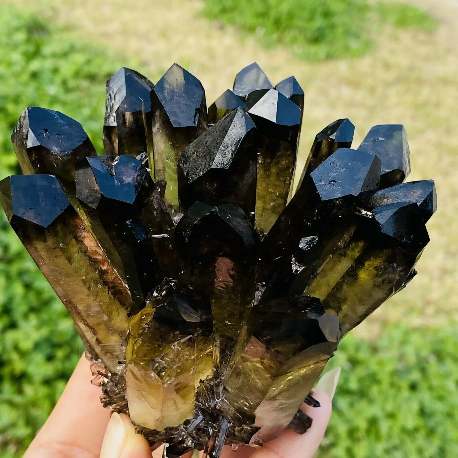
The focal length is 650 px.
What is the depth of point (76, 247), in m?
0.183
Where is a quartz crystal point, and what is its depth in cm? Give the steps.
Position in the image: (59, 160)
Edges: (29, 106), (124, 278)
Size in pixels = √((124 − 29)² + (278 − 106)²) = 196 px
Real size ≈ 5.7 cm
Depth = focal length × real size ÷ size in pixels = 650 × 5.7 ÷ 196 = 18.9 cm
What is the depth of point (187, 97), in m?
0.198
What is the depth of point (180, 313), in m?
0.169
